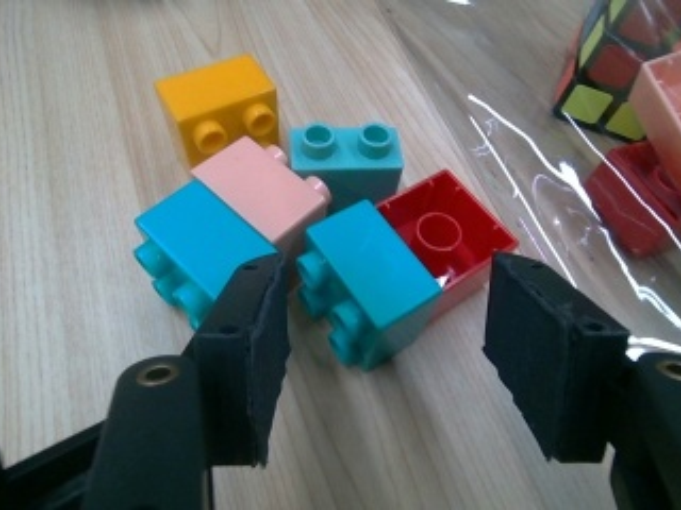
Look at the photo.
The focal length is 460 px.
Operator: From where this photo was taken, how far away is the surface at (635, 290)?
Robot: 14.7 centimeters
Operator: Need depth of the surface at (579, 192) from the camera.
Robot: 16.7 centimeters
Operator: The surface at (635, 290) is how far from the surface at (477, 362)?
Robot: 6.1 centimeters
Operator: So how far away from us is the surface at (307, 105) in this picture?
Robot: 18.1 centimeters
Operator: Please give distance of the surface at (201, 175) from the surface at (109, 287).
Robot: 4.7 centimeters
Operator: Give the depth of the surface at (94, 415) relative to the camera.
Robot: 11.8 centimeters
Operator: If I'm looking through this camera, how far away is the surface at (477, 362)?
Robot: 13.1 centimeters
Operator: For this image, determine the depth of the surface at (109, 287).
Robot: 13.6 centimeters
